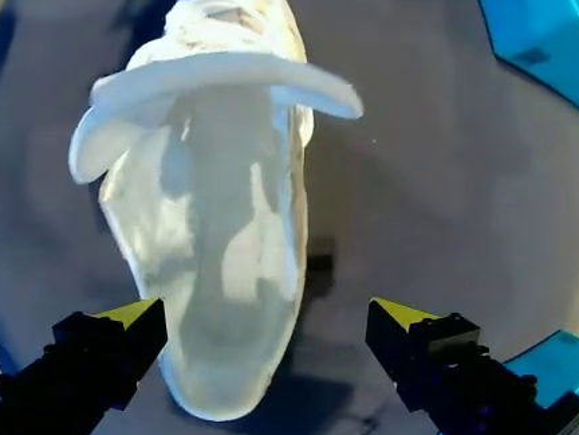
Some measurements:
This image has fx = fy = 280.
At what distance from the camera does the surface at (114, 20) appear?
Answer:
About 175 millimeters
Guess how far the surface at (133, 290) is from the lens.
Answer:
About 207 millimeters
Determine the distance from the surface at (140, 411) to the surface at (405, 51).
Answer:
About 454 millimeters
How far is the surface at (495, 273) from where the picture was taken?
Answer:
About 258 millimeters
camera to the surface at (459, 247) distance pls
Answer:
About 245 millimeters
Are the camera and the surface at (140, 411) separated by more than 420 millimeters? Answer yes or no.
Answer:
No
Find the distance between the surface at (405, 51) and the camera.
Answer:
About 215 millimeters
What's the 3D distance the surface at (495, 273) to the surface at (114, 20)?
Answer:
About 474 millimeters
